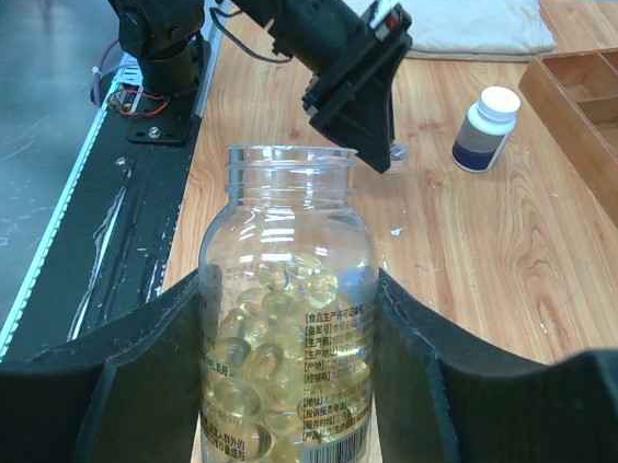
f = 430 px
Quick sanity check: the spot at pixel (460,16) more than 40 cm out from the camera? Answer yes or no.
yes

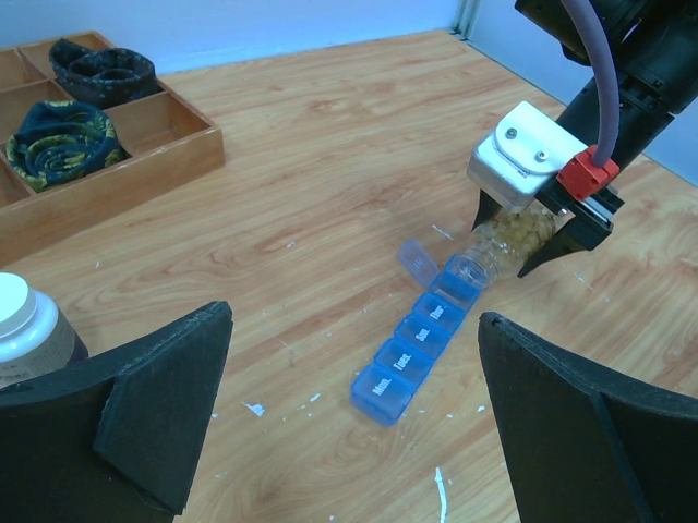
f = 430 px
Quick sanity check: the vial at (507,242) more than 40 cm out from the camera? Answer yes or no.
no

